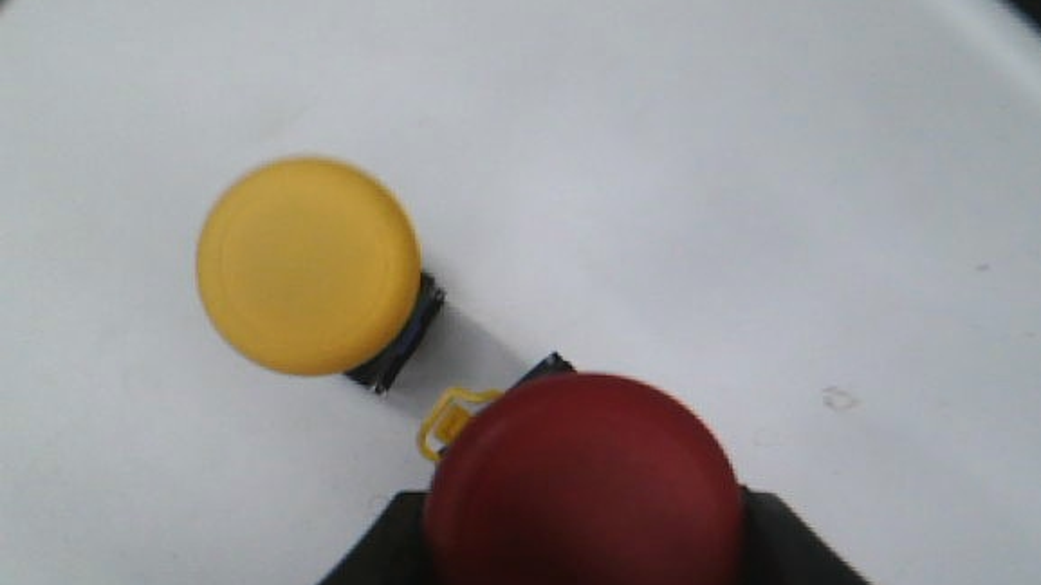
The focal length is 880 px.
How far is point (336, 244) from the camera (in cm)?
16.0
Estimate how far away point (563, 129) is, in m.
0.245
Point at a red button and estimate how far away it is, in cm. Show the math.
Location: (583, 510)
Opposite edges: (428, 539), (740, 539)
Span in the image = 740 − 428 = 312 px
Physical span ≈ 3.8 cm
Depth = focal length × physical span / span in the image = 880 × 3.8 / 312 = 10.7 cm
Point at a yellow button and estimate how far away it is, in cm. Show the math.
Location: (307, 257)
Opposite edges: (199, 267), (419, 267)
Span in the image = 419 − 199 = 220 px
Physical span ≈ 3.8 cm
Depth = focal length × physical span / span in the image = 880 × 3.8 / 220 = 15.2 cm
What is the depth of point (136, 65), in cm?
23.3
